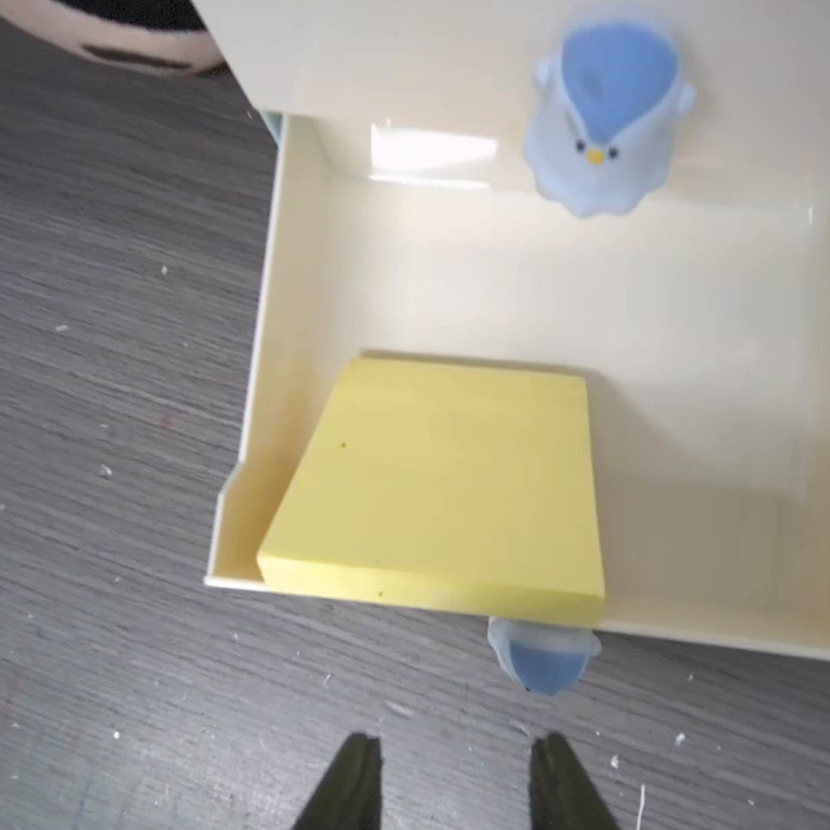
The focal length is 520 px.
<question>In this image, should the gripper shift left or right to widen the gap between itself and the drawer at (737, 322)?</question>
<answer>left</answer>
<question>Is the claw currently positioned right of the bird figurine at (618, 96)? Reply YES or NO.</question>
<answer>NO</answer>
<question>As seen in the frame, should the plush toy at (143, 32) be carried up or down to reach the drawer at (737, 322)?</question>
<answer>down</answer>
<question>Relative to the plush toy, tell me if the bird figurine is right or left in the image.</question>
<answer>right</answer>
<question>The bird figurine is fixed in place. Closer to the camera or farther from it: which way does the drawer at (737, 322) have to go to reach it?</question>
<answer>closer</answer>
